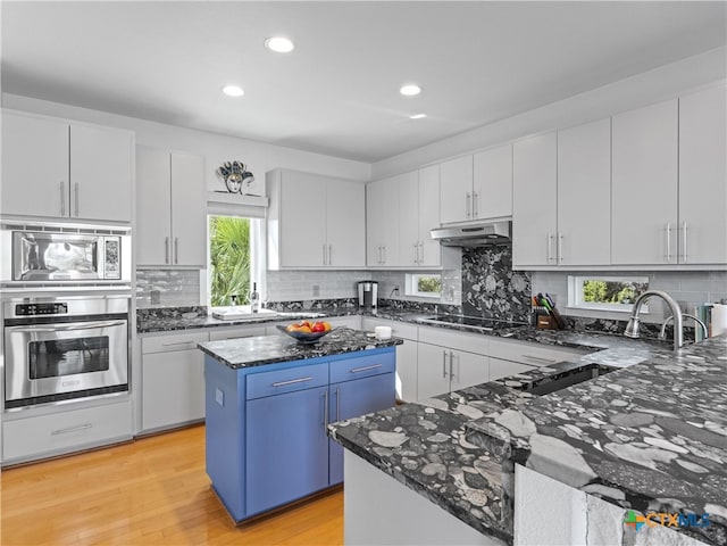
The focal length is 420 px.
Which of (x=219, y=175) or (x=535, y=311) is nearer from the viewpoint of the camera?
(x=535, y=311)

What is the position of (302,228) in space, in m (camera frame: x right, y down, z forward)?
(-0.64, -0.47, 4.47)

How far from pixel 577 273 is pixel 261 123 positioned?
118 inches

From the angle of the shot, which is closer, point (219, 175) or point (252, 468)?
point (252, 468)

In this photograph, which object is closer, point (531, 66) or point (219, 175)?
point (531, 66)

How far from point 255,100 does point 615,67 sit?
2566mm

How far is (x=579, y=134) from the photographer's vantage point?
297 cm

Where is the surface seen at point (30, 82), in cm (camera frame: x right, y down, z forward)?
(-235, -134, 298)

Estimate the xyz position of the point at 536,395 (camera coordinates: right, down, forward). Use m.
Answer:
(0.69, 0.48, 1.67)

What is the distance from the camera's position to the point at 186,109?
11.5 ft

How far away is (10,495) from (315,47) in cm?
322

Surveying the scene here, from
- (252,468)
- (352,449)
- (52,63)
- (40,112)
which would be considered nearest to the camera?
(352,449)

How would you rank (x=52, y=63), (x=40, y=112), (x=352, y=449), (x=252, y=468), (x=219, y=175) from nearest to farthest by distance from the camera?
(x=352, y=449), (x=252, y=468), (x=52, y=63), (x=40, y=112), (x=219, y=175)

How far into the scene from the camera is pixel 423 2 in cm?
209

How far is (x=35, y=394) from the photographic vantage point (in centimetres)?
289

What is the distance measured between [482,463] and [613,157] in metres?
2.54

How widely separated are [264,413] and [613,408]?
1.74 metres

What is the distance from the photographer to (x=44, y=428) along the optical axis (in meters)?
2.93

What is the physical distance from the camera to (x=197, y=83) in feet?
9.82

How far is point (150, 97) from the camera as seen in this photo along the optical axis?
3.23 m

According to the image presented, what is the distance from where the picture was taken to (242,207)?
171 inches

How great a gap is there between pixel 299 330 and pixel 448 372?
64.3 inches

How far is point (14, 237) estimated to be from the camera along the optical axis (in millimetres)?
2848
